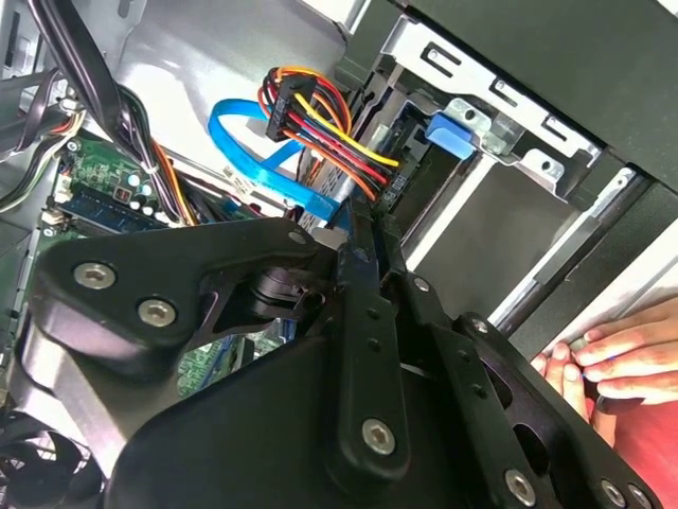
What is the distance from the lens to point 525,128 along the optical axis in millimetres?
148

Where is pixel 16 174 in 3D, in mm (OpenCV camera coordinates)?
(-225, -54, 291)

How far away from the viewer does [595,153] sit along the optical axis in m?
0.141

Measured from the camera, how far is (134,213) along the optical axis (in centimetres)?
29.5

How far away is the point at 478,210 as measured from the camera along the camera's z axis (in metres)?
0.256

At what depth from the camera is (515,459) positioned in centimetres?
7.3

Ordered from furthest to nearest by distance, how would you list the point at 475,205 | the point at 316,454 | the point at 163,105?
the point at 163,105, the point at 475,205, the point at 316,454

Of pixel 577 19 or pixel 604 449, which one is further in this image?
pixel 577 19

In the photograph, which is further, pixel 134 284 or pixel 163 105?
pixel 163 105

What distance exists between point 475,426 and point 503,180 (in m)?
0.195

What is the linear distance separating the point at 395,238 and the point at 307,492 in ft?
0.322

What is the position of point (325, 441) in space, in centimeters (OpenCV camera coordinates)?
(-0.2, 3.0, 6.6)

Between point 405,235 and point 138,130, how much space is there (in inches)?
5.95

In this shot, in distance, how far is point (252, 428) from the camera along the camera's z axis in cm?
6.5

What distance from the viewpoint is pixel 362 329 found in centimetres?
8.8

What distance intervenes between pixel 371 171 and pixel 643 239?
10.2cm

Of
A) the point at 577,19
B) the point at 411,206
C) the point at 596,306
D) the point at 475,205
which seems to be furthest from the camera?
the point at 596,306

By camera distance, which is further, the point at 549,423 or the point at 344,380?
the point at 549,423

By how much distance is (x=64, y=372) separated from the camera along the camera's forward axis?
70mm

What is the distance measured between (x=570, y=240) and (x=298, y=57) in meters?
0.207

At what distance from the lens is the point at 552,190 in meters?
0.160

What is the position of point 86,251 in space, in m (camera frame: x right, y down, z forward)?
(-0.045, 0.000, 0.075)

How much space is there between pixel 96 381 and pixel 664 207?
17.7cm
